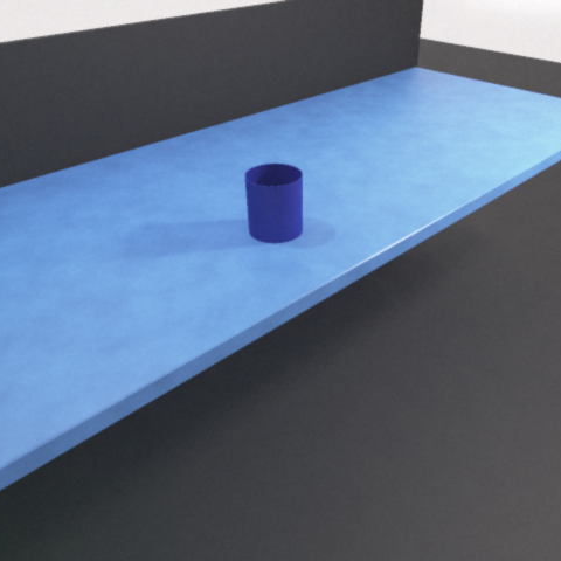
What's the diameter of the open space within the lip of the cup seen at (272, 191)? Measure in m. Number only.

0.09

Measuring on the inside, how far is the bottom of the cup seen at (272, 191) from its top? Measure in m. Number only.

0.10

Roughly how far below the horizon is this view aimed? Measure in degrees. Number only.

34

